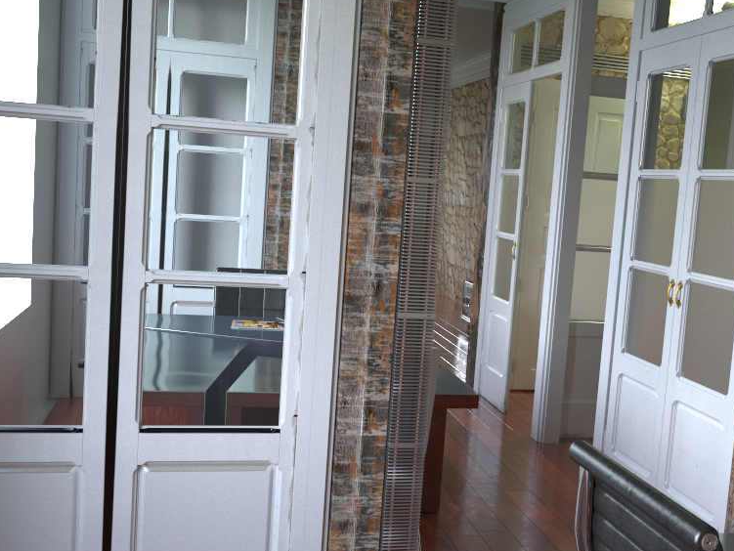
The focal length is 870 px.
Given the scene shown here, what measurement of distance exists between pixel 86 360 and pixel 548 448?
10.6 ft

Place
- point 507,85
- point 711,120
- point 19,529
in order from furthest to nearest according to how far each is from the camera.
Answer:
point 507,85
point 711,120
point 19,529

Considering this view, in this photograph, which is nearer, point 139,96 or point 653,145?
point 139,96

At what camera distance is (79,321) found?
2.44m

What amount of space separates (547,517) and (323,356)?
6.22ft

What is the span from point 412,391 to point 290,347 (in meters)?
0.39

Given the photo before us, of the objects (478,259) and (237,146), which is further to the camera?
(478,259)

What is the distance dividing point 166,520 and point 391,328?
0.86m

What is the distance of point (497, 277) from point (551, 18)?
177cm

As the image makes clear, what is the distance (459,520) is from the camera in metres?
3.85

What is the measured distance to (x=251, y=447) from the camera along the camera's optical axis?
8.39ft

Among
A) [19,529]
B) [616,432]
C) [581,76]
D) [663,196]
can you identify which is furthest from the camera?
[581,76]

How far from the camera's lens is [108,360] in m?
2.45

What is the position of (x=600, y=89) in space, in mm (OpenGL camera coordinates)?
(1367, 1090, -5000)

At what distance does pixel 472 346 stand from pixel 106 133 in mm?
4448

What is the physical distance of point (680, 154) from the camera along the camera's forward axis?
3728 mm

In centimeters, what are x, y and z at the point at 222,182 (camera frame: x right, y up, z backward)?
(-41, 26, -247)

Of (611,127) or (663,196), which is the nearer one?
(663,196)

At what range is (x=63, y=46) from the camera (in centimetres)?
235

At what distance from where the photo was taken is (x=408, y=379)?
2.59 m

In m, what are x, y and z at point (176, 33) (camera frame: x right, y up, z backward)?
(-0.52, 0.66, -2.40)

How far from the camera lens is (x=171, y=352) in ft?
8.19

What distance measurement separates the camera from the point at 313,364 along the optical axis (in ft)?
8.37
